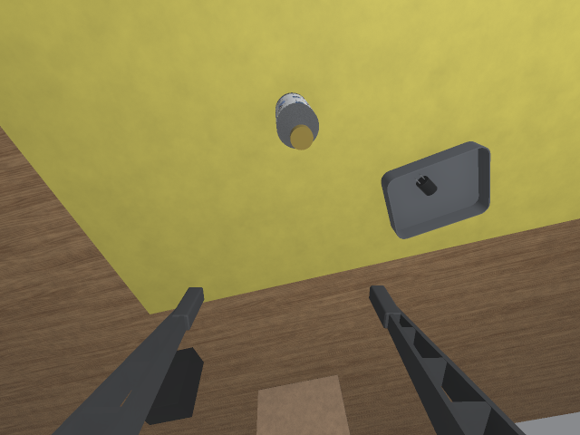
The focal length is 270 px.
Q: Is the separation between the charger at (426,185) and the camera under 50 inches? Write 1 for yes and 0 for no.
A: 1
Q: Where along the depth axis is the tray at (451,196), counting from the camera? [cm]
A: 63.5 centimeters.
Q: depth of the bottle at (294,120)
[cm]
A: 36.9 centimeters.
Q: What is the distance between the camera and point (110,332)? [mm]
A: 2091 millimeters.
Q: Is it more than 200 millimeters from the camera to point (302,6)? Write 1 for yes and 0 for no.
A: 1
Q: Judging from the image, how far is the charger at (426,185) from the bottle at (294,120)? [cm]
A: 36.5 centimeters.
